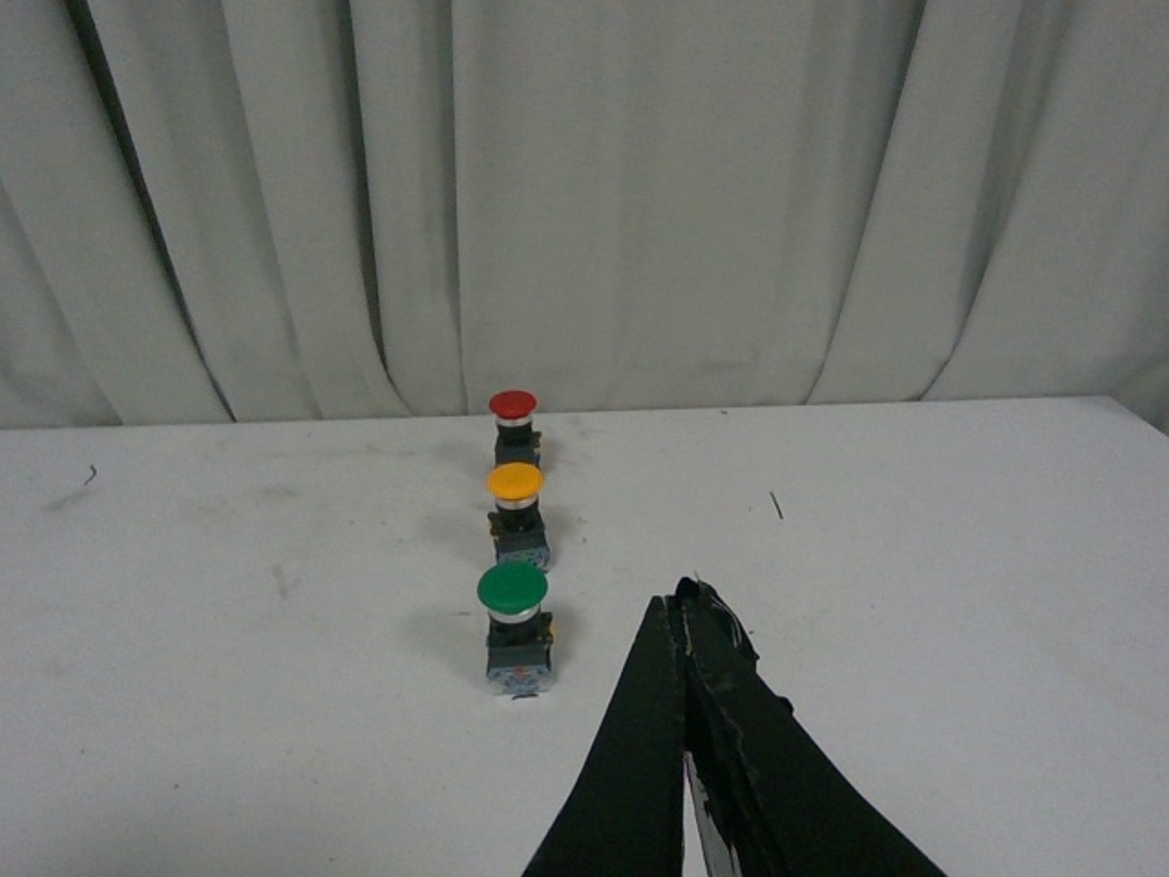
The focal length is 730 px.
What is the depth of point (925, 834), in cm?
34.7
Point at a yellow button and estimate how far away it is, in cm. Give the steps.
Location: (514, 483)
Opposite edges: (486, 481), (541, 481)
Size in pixels = 541 - 486 = 55 px
True size ~ 3.6 cm
Distance = focal length * true size / size in pixels = 730 * 3.6 / 55 = 47.8 cm
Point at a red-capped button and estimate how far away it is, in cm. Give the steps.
Location: (514, 402)
Opposite edges: (490, 404), (536, 404)
Size in pixels = 536 - 490 = 46 px
True size ~ 3.6 cm
Distance = focal length * true size / size in pixels = 730 * 3.6 / 46 = 57.1 cm
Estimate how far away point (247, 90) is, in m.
0.51
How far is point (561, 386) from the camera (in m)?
0.69
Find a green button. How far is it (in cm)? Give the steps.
Location: (514, 585)
Opposite edges: (483, 602), (542, 573)
Size in pixels = sqrt((542 - 483)**2 + (602 - 573)**2) = 66 px
True size ~ 3.5 cm
Distance = focal length * true size / size in pixels = 730 * 3.5 / 66 = 38.7 cm
